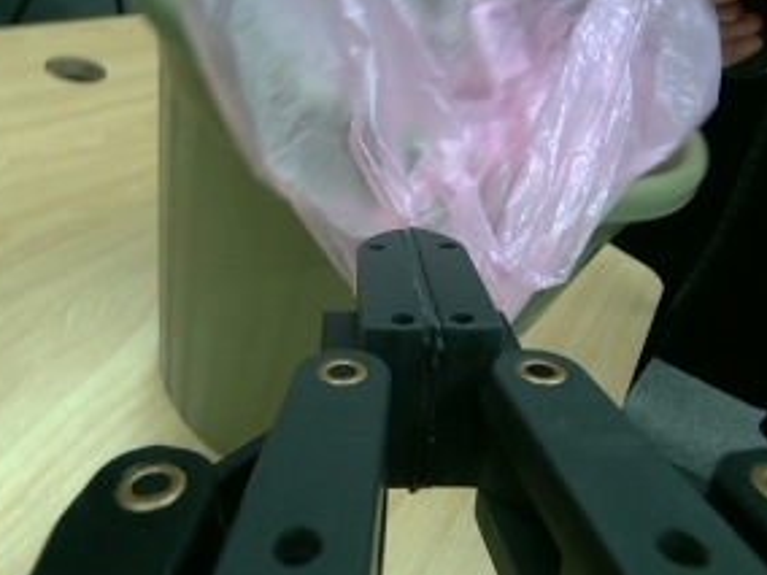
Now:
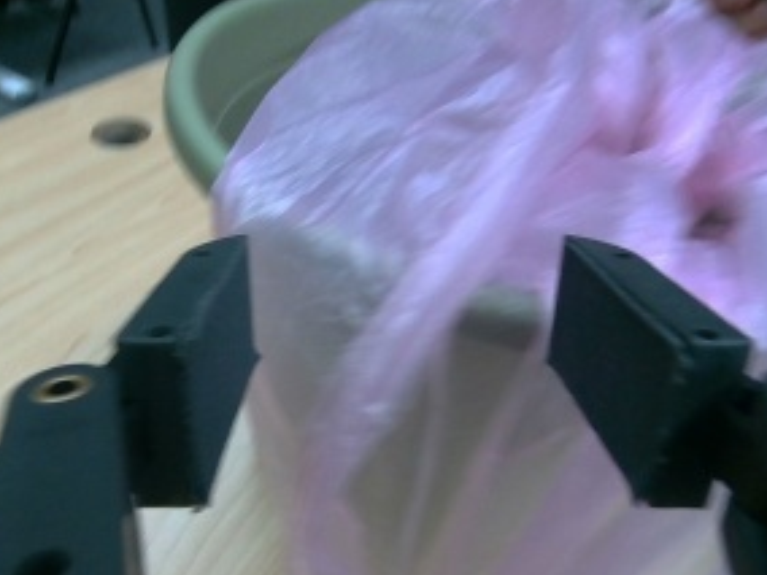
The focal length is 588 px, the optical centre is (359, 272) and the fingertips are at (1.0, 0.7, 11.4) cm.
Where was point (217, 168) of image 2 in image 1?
[180, 13]
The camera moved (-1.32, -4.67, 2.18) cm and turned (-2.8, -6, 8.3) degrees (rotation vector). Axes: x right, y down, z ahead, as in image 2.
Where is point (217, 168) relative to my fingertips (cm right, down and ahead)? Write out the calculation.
Same point in image 1: (180, 13)
Lens distortion: small
Corrected for the turn = (180, 13) rotated by (2.8, 6, -8.3) degrees = (205, 10)
Parallax in y = 10 - 168 = -158 px
Pixels from centre = 10 - 272 = -262 px
Depth = (focal length × move down - pixels from centre × move ahead) / parallax = (588 × (-4.67) - (-262) × 2.18) / (-158) = (-2745.96 - (-571.16)) / (-158) = -2174.8 / (-158) = 13.8 cm
Right of the camera = (x - centre x) × depth / focal length = (217 - 359) × 13.8 / 588 = -3.3 cm
Down from the camera = (y - centre y) × depth / focal length = (168 - 272) × 13.8 / 588 = -2.4 cm
From the fingertips = (right, down, depth) - fingertips = (-3.3, -2.4, 13.8) - (1.0, 0.7, 11.4) = (-4.3, -3.1, 2.4) cm
Between the fingers? no
